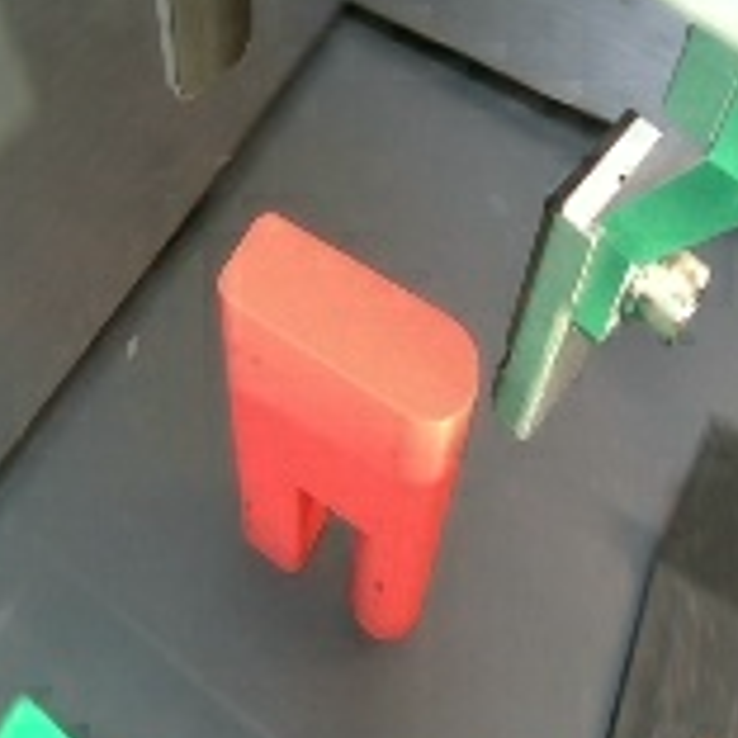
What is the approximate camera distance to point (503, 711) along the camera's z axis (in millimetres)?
237

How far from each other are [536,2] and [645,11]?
47 mm

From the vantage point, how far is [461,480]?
0.272 metres

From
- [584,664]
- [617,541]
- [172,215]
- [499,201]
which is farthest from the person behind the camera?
[499,201]

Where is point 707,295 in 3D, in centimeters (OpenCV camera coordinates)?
(13.9, -2.3, 31.9)

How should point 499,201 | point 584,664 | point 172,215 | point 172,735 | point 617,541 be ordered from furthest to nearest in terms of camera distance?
point 499,201
point 172,215
point 617,541
point 584,664
point 172,735

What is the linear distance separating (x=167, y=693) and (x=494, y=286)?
175 mm

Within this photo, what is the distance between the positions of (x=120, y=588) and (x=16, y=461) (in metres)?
0.056

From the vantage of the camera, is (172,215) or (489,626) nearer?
(489,626)

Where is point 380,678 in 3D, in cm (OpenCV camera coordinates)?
(0.3, 7.4, 23.8)

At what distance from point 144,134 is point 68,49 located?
38 mm

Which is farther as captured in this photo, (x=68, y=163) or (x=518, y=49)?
(x=518, y=49)

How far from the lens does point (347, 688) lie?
23.6 cm

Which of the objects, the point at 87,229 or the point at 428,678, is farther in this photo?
the point at 87,229

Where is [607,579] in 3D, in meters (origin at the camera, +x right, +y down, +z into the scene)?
(0.081, 0.054, 0.260)

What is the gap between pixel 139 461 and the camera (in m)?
0.265

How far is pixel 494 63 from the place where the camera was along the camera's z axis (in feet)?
1.175

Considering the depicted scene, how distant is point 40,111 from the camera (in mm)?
263

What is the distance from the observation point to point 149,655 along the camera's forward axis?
23.5 cm

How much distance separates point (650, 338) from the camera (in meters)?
0.306

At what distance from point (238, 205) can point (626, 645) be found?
0.655 ft

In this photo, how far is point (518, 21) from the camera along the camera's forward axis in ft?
1.161

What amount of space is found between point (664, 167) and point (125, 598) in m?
0.202
